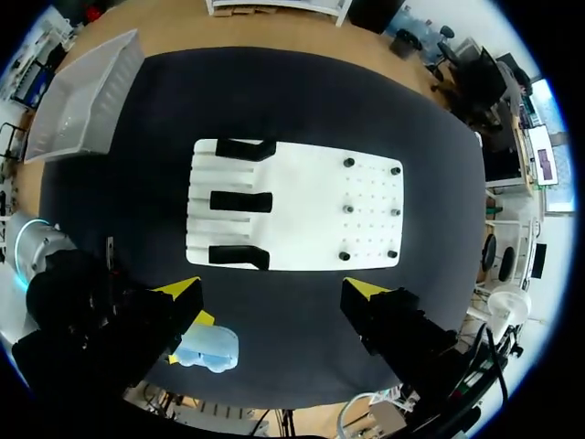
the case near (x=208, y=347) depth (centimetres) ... 8.9
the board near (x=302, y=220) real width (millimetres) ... 159
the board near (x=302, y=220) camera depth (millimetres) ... 232
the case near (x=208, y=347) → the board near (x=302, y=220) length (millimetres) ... 174
